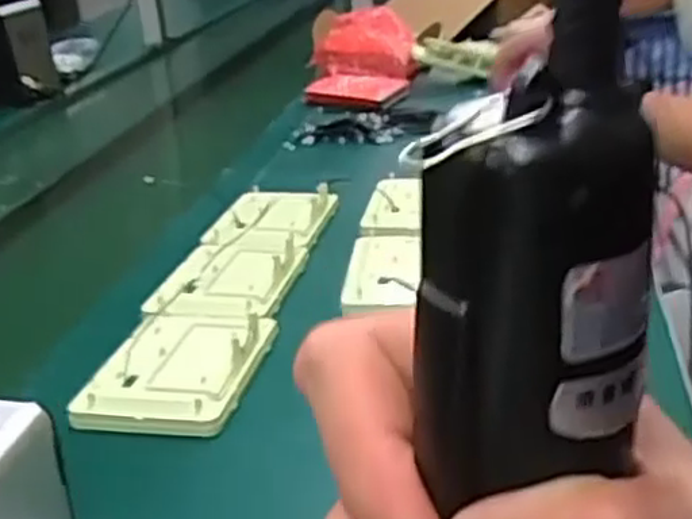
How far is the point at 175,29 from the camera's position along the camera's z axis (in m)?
2.757

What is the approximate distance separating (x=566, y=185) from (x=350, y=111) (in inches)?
41.76

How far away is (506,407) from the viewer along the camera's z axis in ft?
0.489

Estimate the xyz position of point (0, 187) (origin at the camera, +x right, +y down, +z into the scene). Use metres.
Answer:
(-0.414, -0.087, 1.100)

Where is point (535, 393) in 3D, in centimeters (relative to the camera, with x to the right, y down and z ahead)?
(3.1, 2.2, 14.6)

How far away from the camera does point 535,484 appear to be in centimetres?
14.8

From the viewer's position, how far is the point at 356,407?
0.166 metres

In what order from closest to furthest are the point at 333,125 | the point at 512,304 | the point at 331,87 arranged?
the point at 512,304 < the point at 333,125 < the point at 331,87

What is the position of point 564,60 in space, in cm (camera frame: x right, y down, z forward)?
(3.4, -3.1, 14.1)

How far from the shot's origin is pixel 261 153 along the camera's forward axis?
1047 mm

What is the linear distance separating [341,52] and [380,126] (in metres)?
0.246

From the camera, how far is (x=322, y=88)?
1284 mm

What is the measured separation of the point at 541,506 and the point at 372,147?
3.063ft

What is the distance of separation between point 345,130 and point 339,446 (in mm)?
972

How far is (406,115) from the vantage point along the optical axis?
3.722 ft

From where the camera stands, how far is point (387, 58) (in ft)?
4.408

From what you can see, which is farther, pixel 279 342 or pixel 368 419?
pixel 279 342

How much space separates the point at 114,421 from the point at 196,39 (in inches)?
58.13

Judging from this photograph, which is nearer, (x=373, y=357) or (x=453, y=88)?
(x=373, y=357)

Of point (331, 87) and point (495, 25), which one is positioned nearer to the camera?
point (331, 87)

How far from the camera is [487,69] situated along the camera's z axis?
129.8cm

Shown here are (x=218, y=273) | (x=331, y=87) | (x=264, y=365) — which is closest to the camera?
(x=264, y=365)

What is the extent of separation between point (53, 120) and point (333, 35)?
0.434 metres
